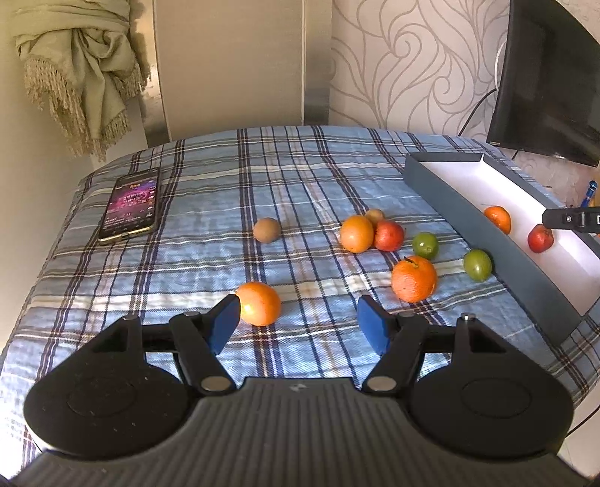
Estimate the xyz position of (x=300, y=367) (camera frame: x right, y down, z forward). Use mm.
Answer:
(1, 85, 166)

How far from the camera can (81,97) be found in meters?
0.317

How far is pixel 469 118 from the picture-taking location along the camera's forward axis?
58.8 centimetres

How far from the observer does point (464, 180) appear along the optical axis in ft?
1.243

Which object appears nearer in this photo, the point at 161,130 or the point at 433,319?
the point at 433,319

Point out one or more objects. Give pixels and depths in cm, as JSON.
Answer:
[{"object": "plaid cloth", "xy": [210, 179], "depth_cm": 36.9}, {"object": "orange", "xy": [258, 303], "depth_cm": 18.7}]

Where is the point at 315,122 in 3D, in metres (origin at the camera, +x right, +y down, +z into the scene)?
(0.034, -0.235, 0.549)

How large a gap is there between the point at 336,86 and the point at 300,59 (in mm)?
122

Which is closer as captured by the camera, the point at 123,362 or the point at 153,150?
the point at 123,362

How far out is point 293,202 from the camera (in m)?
0.326

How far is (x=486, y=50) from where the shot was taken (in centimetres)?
50.3

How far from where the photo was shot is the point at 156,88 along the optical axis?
1.462 feet

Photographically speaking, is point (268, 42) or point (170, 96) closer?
point (268, 42)

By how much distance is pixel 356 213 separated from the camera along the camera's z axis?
307mm

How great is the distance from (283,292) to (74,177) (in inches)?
19.26

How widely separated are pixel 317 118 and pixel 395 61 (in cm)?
24.4

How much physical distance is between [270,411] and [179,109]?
22.97 inches

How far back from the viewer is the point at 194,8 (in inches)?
14.48
